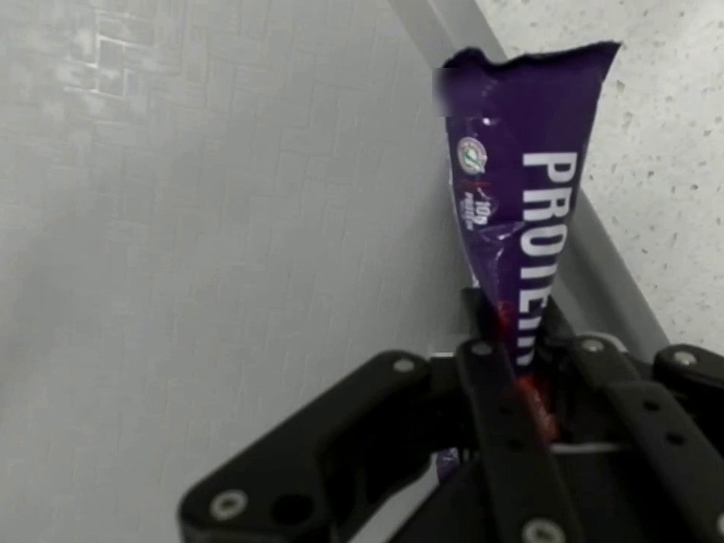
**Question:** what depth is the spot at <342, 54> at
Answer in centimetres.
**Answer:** 17.7

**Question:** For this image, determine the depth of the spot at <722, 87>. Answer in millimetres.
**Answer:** 188

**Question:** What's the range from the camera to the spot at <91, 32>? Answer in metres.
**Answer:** 0.173

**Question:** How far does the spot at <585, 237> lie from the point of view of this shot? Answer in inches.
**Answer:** 7.4

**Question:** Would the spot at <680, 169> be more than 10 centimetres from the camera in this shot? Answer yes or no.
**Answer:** Yes.

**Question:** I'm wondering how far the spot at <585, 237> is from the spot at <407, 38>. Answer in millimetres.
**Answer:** 91

